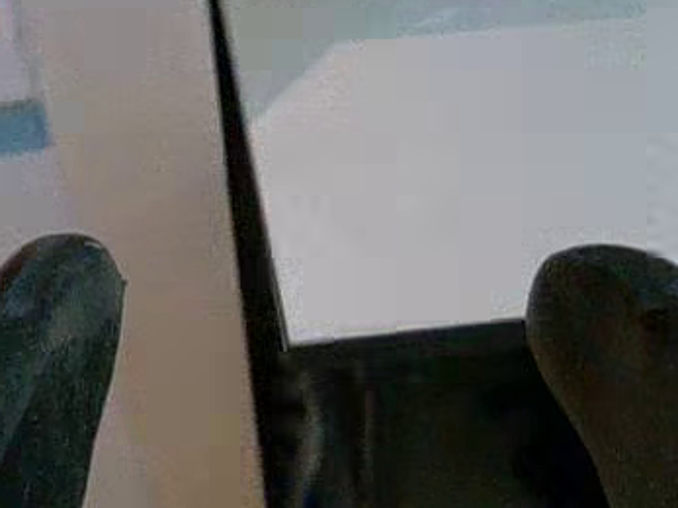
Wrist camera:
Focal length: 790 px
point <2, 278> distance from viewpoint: 8 cm.
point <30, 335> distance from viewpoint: 7 cm.
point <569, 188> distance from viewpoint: 38 cm.
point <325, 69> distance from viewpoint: 50 cm.
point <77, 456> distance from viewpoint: 8 cm.
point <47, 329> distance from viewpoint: 7 cm.
